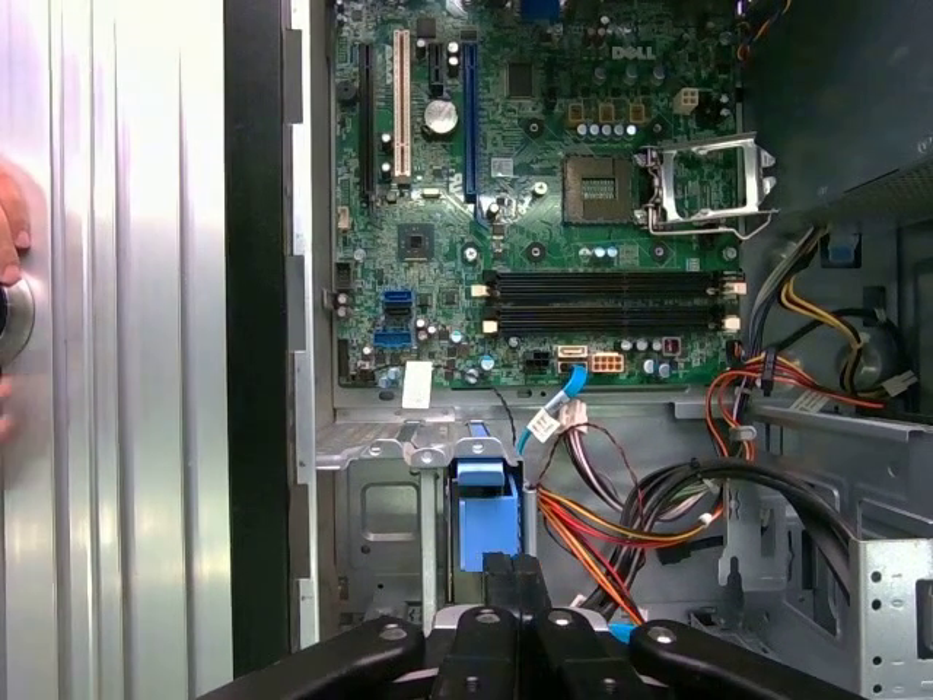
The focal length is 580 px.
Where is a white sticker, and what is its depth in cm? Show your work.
Pixel: (416, 385)
Endpoints: (415, 407), (418, 360)
Size in pixels = √((418 − 415)² + (407 − 360)²) = 47 px
Physical size ≈ 2.4 cm
Depth = focal length × physical size / size in pixels = 580 × 2.4 / 47 = 29.6 cm
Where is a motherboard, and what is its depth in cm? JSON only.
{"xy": [500, 258], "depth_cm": 34.3}
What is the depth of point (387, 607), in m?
0.356
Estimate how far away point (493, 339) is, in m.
0.343
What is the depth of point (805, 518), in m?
0.268
